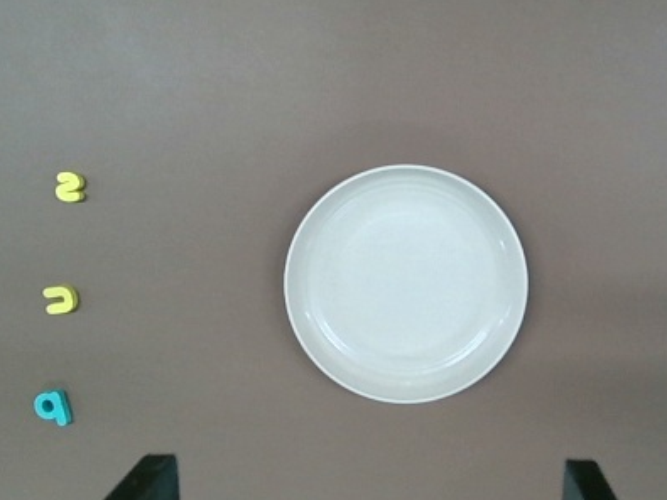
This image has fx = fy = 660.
the surface at <321, 303> range from camera: 55.9 centimeters
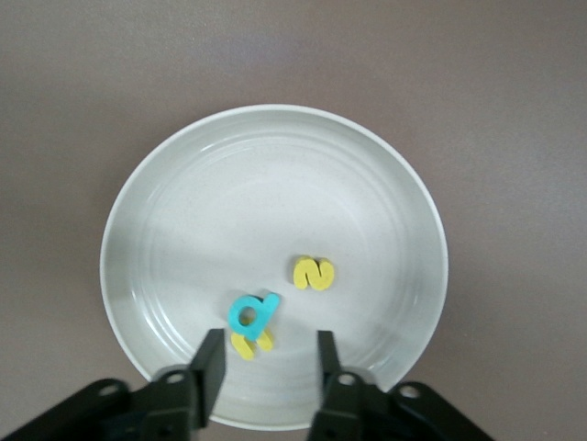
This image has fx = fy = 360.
the surface at <240, 322> range from camera: 22.3 centimeters
